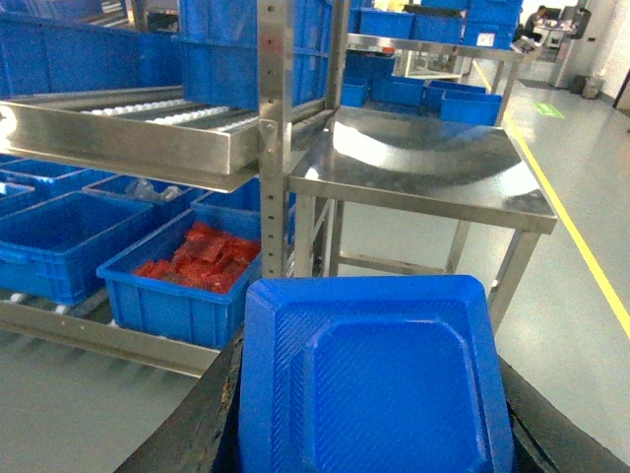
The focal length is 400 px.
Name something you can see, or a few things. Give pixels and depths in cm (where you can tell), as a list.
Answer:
- empty blue bin [55, 242]
- bottom shelf [99, 339]: 102.9 cm

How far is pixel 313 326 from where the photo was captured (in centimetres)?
6.7

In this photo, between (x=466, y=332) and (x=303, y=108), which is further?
(x=303, y=108)

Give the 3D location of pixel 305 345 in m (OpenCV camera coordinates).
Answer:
(-0.003, 0.016, 0.066)

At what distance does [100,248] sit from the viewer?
3.738 feet

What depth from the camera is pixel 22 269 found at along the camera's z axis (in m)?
1.057

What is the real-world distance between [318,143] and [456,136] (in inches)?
17.07

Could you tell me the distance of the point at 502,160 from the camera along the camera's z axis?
1035 millimetres

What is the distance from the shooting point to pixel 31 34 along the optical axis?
82.7 cm

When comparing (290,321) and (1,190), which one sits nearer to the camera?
(290,321)

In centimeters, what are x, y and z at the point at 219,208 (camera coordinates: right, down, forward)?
(-36.6, -13.4, 138.1)

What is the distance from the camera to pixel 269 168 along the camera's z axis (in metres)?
0.801

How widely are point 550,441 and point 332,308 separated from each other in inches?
1.62

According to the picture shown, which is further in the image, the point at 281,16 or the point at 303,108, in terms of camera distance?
the point at 303,108

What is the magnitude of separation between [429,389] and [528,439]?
18 mm

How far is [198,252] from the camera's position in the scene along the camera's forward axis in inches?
49.39

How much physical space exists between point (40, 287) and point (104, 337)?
0.785 feet

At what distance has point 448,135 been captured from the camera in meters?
1.185
